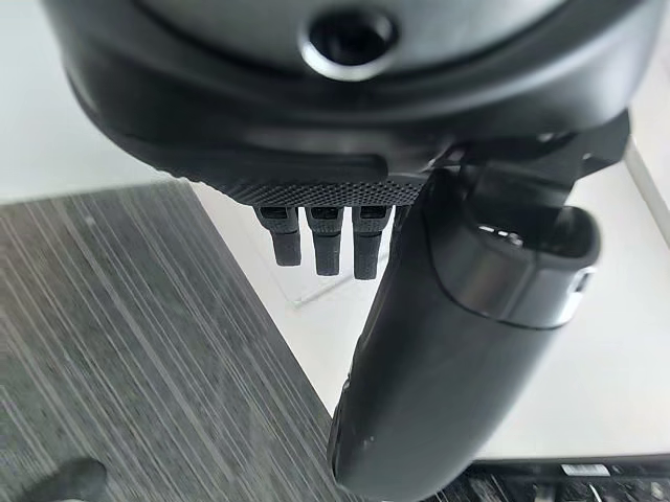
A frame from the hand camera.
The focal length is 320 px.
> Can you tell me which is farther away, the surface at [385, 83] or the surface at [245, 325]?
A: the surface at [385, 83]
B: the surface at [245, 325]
B: the surface at [245, 325]
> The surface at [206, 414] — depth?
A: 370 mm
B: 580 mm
B: 580 mm
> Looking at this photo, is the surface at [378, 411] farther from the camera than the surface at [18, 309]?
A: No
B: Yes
A: No
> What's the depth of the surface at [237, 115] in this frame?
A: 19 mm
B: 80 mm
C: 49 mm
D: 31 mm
C: 49 mm
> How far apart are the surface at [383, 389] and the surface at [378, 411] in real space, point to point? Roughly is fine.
6 mm.
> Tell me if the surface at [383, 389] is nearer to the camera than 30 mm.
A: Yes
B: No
B: No
